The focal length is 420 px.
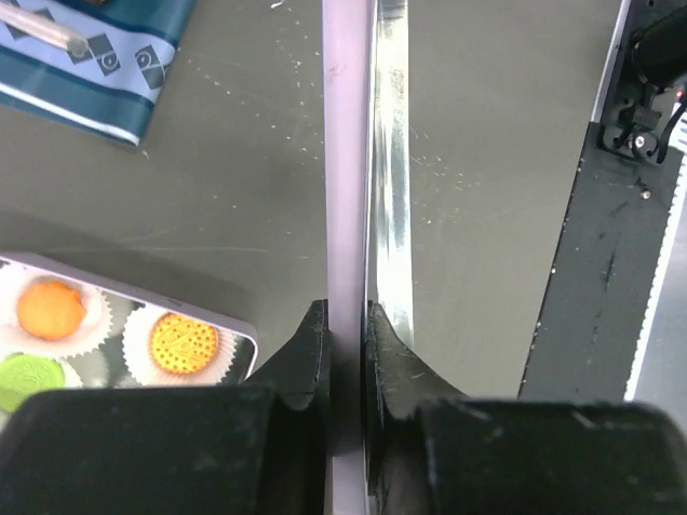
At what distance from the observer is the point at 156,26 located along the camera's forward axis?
12.14 inches

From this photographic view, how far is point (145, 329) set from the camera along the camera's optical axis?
1.026 ft

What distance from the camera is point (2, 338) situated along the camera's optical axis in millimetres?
294

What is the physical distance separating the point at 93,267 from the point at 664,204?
53.3cm

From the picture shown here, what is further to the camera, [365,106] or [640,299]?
[640,299]

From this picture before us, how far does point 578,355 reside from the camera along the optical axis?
0.408 meters

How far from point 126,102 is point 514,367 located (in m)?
0.398

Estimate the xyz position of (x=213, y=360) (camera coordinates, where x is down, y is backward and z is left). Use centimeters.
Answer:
(7.9, -32.7, 10.1)

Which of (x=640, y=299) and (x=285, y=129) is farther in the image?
(x=640, y=299)

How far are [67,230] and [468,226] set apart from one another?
1.078 ft

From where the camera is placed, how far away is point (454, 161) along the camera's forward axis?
0.379 meters

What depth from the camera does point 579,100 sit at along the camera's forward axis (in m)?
0.403

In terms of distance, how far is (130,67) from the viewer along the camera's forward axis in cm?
30.8

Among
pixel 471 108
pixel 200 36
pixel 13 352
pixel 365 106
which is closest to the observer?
pixel 365 106

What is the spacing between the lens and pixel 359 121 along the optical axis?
93 millimetres

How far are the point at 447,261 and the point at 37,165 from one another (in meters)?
0.336

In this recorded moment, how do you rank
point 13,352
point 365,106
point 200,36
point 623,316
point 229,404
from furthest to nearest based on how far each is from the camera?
point 623,316, point 200,36, point 13,352, point 365,106, point 229,404

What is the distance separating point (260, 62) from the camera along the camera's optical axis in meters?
0.341

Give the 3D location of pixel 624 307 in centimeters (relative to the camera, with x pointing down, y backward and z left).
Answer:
(5.0, -41.6, -28.3)

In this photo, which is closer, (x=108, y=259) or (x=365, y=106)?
(x=365, y=106)

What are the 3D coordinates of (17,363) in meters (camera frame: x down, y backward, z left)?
(0.075, -0.300, 0.232)

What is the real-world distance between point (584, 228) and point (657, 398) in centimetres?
43.2

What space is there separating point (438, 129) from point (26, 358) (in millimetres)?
370
